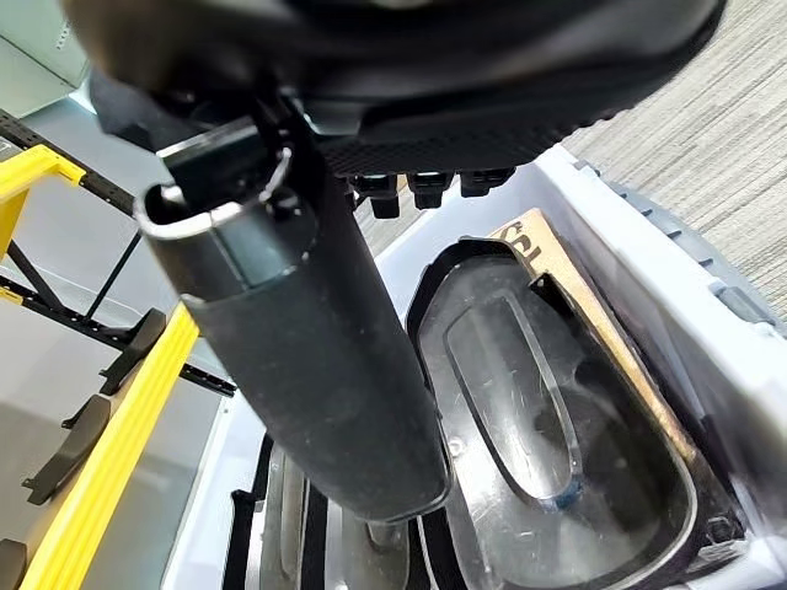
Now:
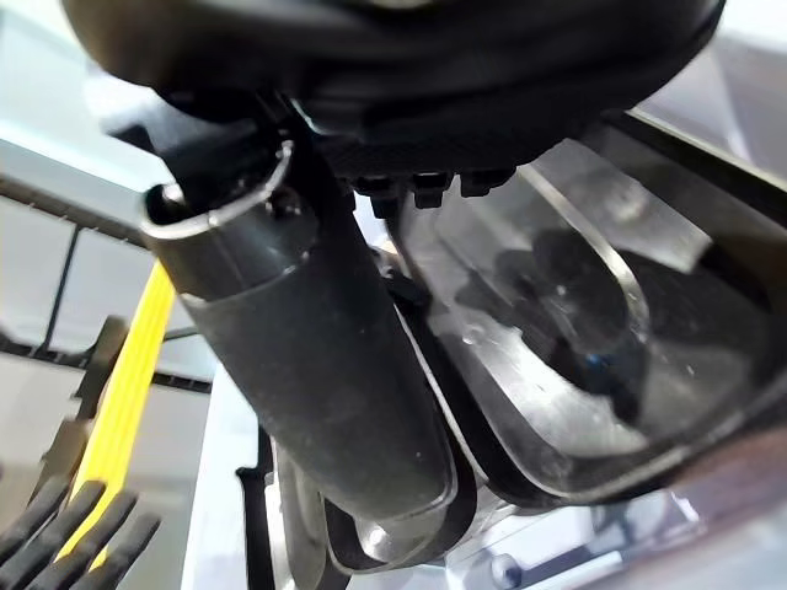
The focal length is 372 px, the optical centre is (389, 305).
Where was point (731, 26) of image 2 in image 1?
[694, 319]
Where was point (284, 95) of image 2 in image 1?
on the gripper
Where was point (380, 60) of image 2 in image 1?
on the gripper
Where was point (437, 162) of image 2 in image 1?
on the gripper
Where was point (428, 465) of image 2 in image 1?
on the gripper
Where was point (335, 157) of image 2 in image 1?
on the gripper
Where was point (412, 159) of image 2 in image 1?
on the gripper
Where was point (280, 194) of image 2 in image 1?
on the gripper
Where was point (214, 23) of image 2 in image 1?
on the gripper
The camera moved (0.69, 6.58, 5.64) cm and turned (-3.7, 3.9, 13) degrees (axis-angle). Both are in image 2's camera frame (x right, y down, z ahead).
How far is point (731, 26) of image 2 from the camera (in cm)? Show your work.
In image 1: (694, 319)
Lens distortion: small
Without the rotation = (694, 319) rotated by (3.7, -3.9, -13) degrees = (648, 232)
Parallax in y = 232 - 26 = 206 px
Pixels from centre = 232 - 305 = -73 px
Depth = (focal length · move down - pixels from centre · move ahead) / parallax = (372 · 6.58 - (-73) · 5.64) / 206 = (2447.76 - (-411.72)) / 206 = 2859.48 / 206 = 13.9 cm
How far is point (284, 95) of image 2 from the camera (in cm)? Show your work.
In image 1: it moves with the camera, so can't triangulate
Depth by eye ≈ 5.1 cm
